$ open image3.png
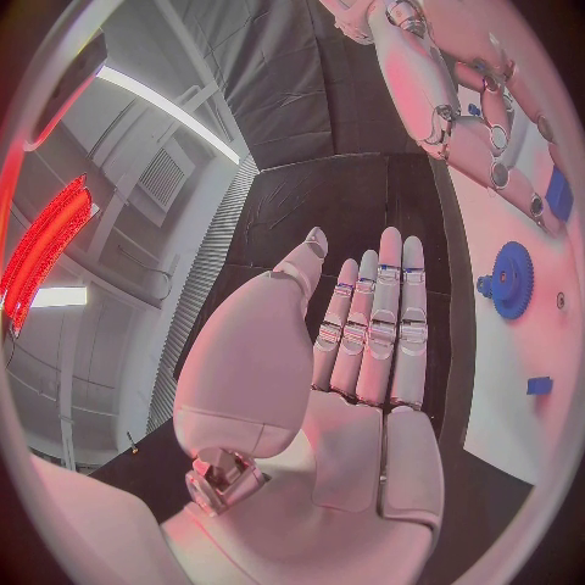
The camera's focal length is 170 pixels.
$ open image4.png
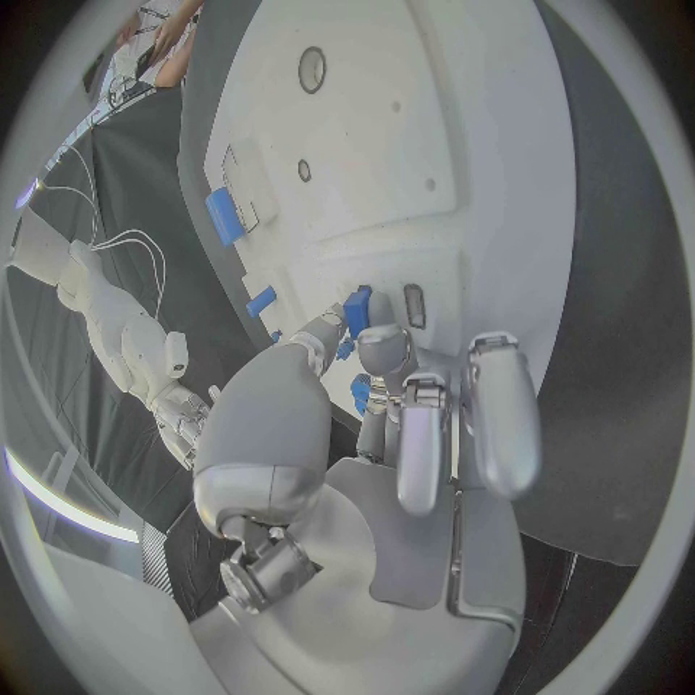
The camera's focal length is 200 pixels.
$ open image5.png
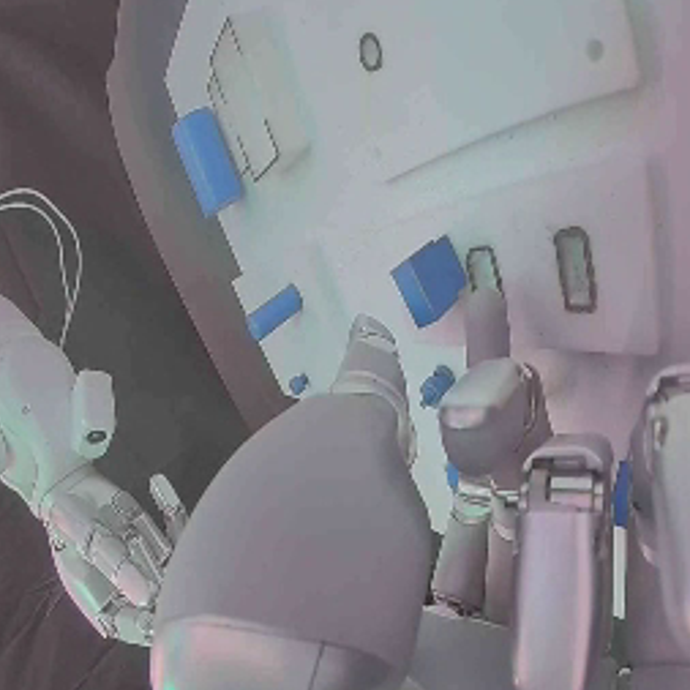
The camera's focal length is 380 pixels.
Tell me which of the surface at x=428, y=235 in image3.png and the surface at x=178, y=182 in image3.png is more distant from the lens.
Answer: the surface at x=178, y=182 in image3.png
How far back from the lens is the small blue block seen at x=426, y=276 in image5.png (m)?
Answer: 0.13 meters
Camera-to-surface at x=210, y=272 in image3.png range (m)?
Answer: 1.25 meters
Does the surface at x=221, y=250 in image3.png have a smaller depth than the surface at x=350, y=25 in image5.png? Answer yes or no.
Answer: no
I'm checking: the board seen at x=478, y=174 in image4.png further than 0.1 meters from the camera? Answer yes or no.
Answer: no
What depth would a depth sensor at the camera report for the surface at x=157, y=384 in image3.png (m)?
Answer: 1.10 meters
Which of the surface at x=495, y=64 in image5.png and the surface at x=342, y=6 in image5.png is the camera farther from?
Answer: the surface at x=342, y=6 in image5.png
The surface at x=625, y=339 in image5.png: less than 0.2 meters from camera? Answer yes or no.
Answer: yes
